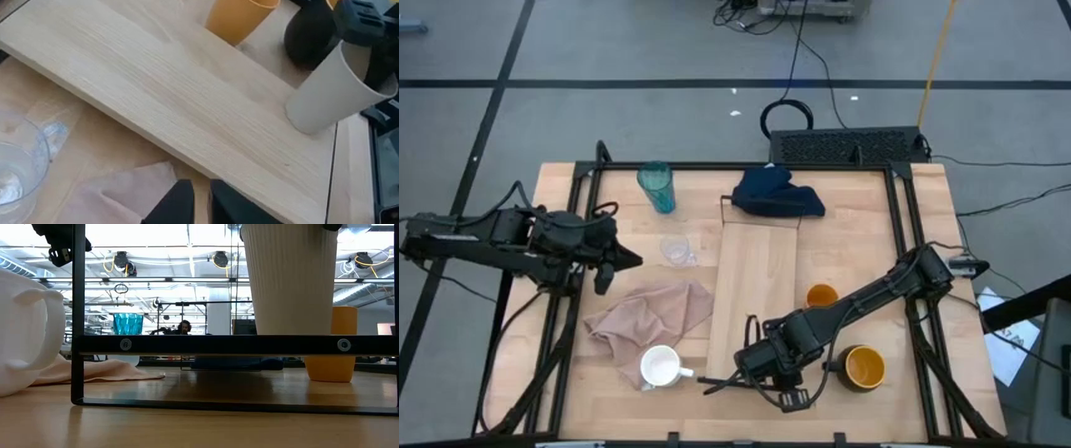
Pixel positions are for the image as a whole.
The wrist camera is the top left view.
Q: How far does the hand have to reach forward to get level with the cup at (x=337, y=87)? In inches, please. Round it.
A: Roughly 10 in.
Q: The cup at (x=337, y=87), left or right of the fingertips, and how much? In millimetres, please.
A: 165 mm right.
